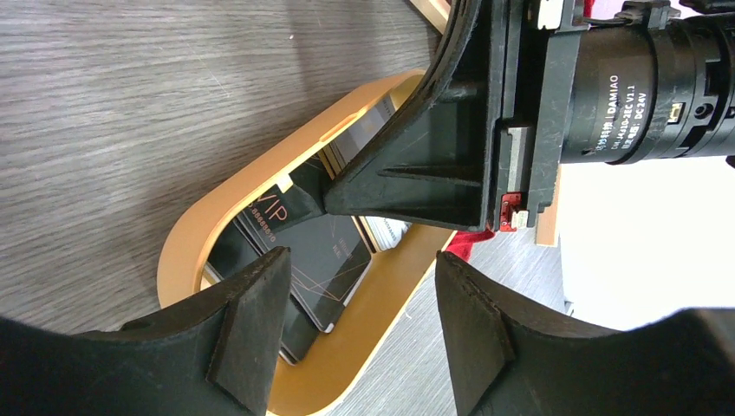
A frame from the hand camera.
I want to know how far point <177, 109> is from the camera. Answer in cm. 15.0cm
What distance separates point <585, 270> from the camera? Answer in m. 0.592m
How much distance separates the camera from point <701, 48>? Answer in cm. 13.3cm
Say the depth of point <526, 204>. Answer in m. 0.152m
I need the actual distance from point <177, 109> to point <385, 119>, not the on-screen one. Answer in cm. 11.7cm
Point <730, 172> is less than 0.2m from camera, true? nope
